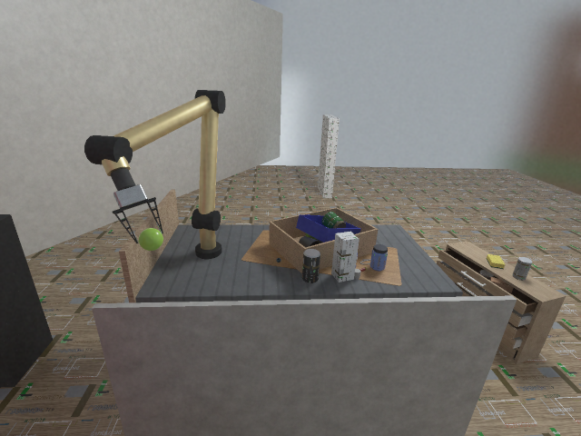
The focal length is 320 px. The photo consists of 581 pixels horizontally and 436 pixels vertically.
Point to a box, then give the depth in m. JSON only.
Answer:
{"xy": [345, 256], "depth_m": 1.221}

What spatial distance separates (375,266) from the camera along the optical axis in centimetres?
134.0

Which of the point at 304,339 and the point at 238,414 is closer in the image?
the point at 304,339

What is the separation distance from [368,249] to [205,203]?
29.51 inches

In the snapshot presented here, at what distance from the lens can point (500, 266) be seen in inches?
76.31

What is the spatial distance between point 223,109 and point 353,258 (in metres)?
0.801

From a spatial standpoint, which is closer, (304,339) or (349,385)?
(304,339)

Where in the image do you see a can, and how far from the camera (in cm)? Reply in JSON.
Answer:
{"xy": [310, 265], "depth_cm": 121.7}

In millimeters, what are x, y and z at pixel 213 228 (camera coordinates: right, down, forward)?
(-322, 44, 1344)

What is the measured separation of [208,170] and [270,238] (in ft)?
1.403

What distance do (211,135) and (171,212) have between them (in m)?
0.491

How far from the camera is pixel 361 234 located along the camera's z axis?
4.609 ft

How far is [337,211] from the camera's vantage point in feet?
5.485

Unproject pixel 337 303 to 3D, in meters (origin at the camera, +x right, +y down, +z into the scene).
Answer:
(0.138, 0.253, 0.942)

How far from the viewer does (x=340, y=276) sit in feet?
4.111

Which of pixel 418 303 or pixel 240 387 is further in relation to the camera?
pixel 240 387

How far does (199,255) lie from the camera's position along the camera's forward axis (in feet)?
4.558

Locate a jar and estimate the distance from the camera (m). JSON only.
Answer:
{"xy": [379, 257], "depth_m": 1.318}

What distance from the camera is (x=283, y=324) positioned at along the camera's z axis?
3.142ft

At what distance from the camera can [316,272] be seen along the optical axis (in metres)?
1.237
